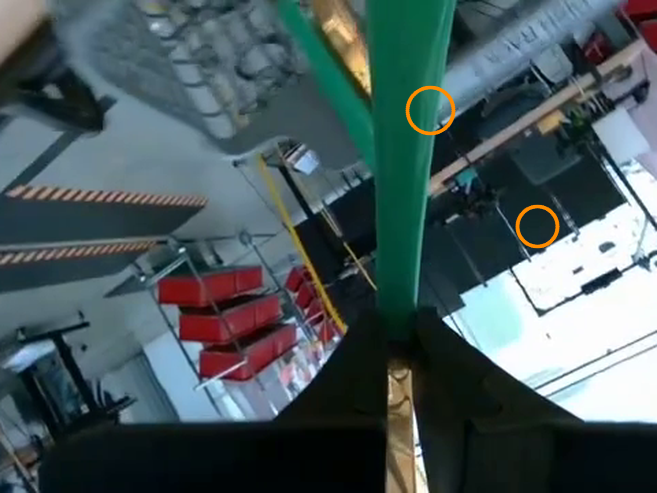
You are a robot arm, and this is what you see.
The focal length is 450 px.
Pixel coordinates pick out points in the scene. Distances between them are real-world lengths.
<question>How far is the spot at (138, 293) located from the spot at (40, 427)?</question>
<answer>Roughly 121 cm.</answer>
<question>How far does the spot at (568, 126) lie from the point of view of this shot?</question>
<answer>Roughly 242 cm.</answer>
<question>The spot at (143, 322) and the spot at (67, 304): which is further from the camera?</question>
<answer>The spot at (143, 322).</answer>
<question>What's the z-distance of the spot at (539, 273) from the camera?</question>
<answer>Roughly 322 cm.</answer>
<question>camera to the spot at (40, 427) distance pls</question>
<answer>Roughly 340 cm.</answer>
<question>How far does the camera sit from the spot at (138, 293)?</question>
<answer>Roughly 381 cm.</answer>
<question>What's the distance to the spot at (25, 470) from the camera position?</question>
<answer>Roughly 314 cm.</answer>
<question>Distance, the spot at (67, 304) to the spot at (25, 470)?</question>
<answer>Roughly 118 cm.</answer>
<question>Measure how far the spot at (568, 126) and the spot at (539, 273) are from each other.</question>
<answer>Roughly 121 cm.</answer>
